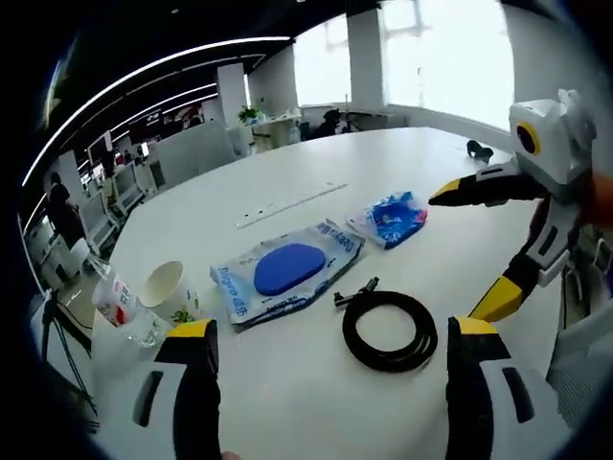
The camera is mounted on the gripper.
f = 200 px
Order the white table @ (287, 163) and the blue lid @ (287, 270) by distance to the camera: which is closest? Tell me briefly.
It looks like the blue lid is nearer.

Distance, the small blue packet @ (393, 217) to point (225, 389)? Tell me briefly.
approx 36.9 centimeters

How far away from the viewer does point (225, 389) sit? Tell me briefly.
Around 15.4 centimeters.

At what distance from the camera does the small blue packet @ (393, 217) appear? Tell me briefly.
35.6 centimeters from the camera.

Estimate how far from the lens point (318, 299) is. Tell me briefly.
Estimated at 25.0 centimeters.

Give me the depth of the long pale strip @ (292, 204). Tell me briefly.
45.0 centimeters, roughly.

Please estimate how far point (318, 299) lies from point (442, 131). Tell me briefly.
Approximately 181.0 centimeters.

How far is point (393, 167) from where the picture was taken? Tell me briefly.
Around 60.9 centimeters.

